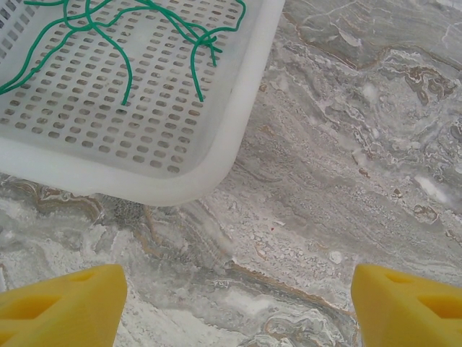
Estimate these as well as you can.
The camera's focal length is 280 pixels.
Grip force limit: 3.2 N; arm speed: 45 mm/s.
- Which direction and how far sideways to align the fingertips with the white perforated plastic basket at (216, 144)?
- 0.4 inches to the left
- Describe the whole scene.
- A white plastic basket with a perforated bottom sits on a grey marbled surface, with tangled green string inside it. Two yellow gripper fingers reach in from the bottom corners of the view. The rest of the surface in view is bare.
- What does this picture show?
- It shows a white perforated basket holding green string on a grey marbled surface, with yellow gripper fingers at the lower edges.
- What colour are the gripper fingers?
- Yellow
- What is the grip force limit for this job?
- 3.2 N
